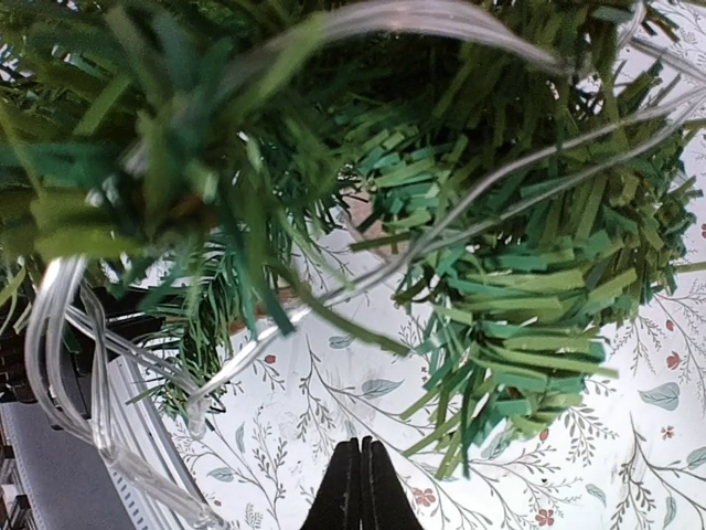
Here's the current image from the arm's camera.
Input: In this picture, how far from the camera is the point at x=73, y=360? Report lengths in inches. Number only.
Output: 5.7
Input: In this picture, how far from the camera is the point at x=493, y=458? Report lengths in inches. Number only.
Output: 8.6
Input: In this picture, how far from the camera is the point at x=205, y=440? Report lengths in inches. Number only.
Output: 12.1
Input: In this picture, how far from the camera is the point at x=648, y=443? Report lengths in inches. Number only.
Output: 7.0
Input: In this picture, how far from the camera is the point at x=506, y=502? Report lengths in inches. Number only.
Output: 8.1
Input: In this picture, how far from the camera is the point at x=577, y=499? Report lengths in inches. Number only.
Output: 7.4
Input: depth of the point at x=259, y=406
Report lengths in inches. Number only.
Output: 11.6
